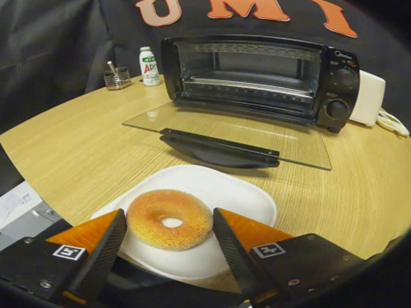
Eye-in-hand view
depth separation the round wooden table at x=71, y=146 to the surface at x=21, y=85:
33.0 cm
depth separation the surface at x=93, y=222 to the white plate at x=239, y=196:
8.4 cm
depth separation the surface at x=84, y=115 to the small white bottle at x=149, y=65:
23.1 cm
depth separation the surface at x=229, y=115 to the surface at x=18, y=228:
15.8 cm
depth separation the surface at x=246, y=146 to the surface at x=183, y=10:
51.8 cm
